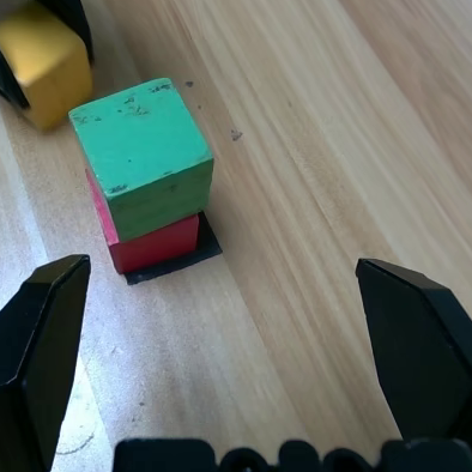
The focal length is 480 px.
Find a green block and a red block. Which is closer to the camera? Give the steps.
Green block: pixel (143, 152), depth ≈ 15.8 cm
Red block: pixel (152, 244), depth ≈ 20.5 cm
Depths: 15.8 < 20.5
Answer: green block
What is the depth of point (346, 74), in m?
0.278
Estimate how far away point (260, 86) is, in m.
0.273
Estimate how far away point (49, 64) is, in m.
0.225
